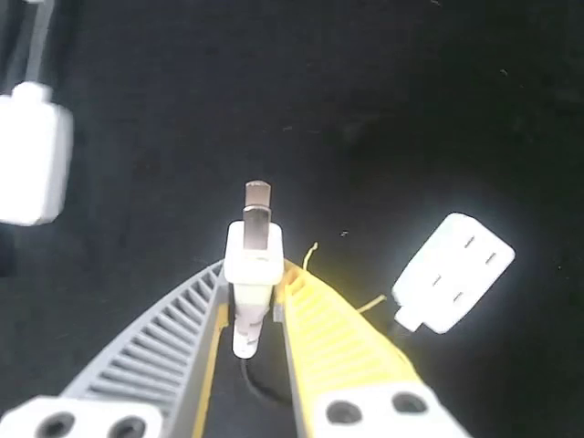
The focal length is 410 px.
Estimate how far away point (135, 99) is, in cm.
19.7
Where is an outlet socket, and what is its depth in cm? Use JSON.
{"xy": [454, 272], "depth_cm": 18.3}
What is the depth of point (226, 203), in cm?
19.9
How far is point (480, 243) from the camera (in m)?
0.183
